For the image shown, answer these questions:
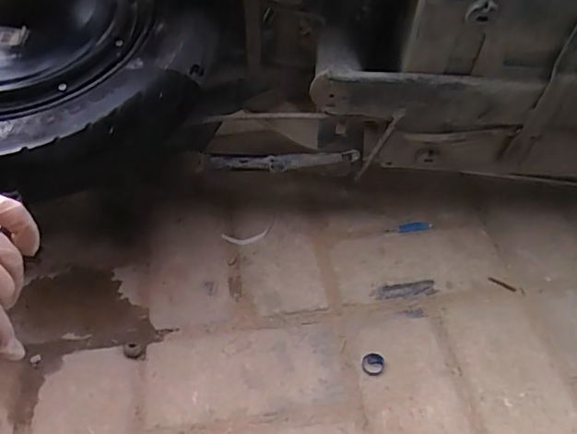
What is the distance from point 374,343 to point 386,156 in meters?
0.20

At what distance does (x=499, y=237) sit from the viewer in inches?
23.63

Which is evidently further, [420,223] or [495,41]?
[420,223]

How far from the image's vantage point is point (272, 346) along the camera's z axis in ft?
1.68

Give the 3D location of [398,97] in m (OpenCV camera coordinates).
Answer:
(0.101, -0.109, 0.480)

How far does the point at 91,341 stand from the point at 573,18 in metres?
0.52

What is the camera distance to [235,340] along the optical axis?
515 millimetres

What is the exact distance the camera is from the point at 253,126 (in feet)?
2.26

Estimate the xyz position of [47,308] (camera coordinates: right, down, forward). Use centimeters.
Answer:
(-24.9, 9.5, 54.0)

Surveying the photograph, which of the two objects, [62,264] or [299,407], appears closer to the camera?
[299,407]

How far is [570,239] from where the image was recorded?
1.945ft

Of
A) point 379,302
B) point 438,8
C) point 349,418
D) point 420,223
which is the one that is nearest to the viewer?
point 438,8

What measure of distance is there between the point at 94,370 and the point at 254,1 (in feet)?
1.24

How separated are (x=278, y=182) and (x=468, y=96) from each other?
25.8cm

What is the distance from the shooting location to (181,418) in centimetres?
46.8

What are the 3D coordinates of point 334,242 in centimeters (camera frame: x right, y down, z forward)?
(5.2, 2.9, 59.9)

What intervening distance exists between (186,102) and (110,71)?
0.07 meters

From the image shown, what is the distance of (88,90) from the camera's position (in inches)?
17.54

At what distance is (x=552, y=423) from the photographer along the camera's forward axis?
1.510ft

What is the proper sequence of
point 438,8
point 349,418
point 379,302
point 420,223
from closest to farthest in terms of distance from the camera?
point 438,8 < point 349,418 < point 379,302 < point 420,223

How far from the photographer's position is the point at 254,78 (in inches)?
24.05

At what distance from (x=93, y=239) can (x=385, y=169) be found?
34.7 centimetres
